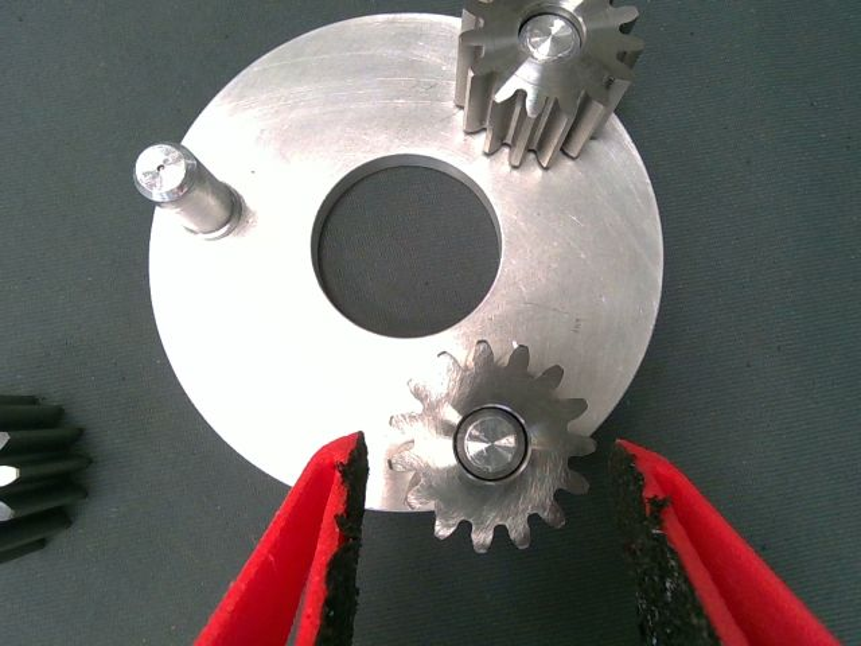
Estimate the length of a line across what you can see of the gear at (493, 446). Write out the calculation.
Physical span ≈ 3.6 cm
Opposite edges: (433, 383), (564, 520)
Apparent span = √((564 − 433)² + (520 − 383)²) = 190 px
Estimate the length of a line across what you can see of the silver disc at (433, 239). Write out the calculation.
Physical span ≈ 13.6 cm
Opposite edges: (165, 349), (638, 156)
Apparent span = √((638 − 165)² + (349 − 156)²) = 511 px
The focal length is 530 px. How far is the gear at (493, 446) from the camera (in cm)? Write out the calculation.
Distance = focal length × physical span / apparent span = 530 × 3.6 / 190 = 10.0 cm
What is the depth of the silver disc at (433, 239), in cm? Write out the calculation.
Distance = focal length × physical span / apparent span = 530 × 13.6 / 511 = 14.1 cm
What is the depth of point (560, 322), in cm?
13.6
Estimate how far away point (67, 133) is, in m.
0.148
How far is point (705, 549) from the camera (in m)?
0.072
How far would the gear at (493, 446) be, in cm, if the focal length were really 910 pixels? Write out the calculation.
Distance = focal length × physical span / apparent span = 910 × 3.6 / 190 = 17.2 cm
